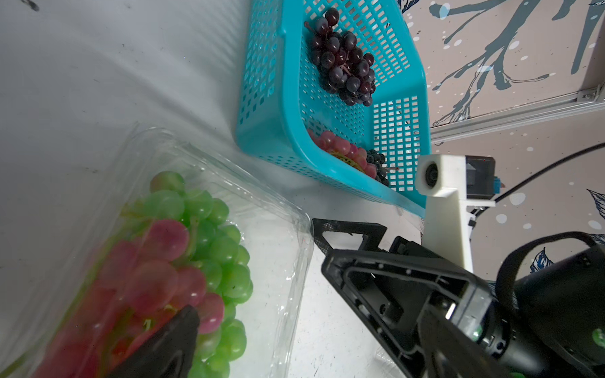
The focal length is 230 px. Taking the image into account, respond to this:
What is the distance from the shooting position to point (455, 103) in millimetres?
637

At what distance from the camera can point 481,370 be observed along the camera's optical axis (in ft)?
0.205

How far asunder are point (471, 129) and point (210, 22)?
2.567 ft

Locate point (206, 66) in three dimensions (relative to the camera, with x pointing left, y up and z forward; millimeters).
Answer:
(82, 100, 197)

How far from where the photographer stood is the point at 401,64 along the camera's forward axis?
382mm

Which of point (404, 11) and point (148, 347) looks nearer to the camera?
point (148, 347)

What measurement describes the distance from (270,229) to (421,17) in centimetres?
47.7

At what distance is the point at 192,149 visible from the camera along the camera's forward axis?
18.1 centimetres

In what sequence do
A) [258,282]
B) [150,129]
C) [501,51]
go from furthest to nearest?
[501,51] > [258,282] > [150,129]

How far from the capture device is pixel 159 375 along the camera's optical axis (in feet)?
0.241

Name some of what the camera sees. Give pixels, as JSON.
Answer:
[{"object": "clear container", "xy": [292, 230]}]

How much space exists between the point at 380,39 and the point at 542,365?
37.7 cm

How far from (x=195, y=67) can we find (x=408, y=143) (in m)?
0.351

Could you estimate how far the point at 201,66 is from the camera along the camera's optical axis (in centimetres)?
19.3

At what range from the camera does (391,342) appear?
130mm

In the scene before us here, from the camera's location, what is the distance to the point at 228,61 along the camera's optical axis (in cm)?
21.4

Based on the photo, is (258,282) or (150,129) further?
(258,282)

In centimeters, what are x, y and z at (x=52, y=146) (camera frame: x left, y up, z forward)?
(13.5, 2.2, 12.4)
